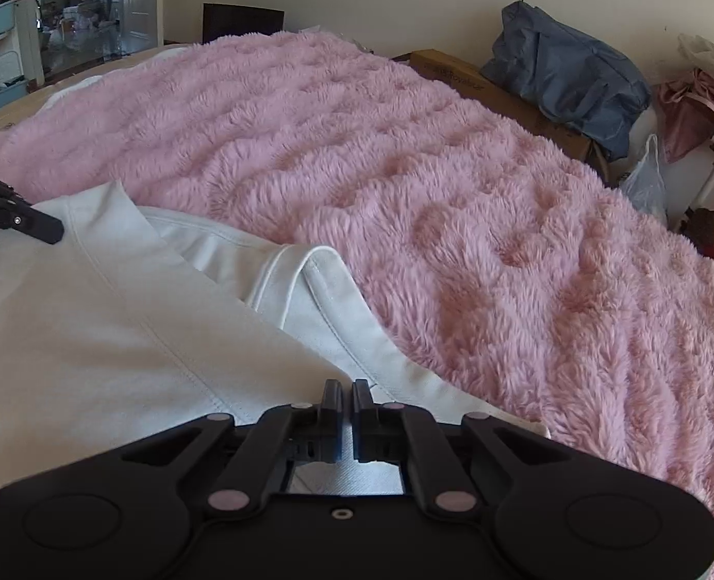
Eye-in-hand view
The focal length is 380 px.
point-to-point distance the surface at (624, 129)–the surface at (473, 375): 1.142m
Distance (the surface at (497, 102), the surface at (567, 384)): 1.115m
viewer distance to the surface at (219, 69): 0.434m
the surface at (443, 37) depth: 1.224m
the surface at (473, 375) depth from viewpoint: 0.205m
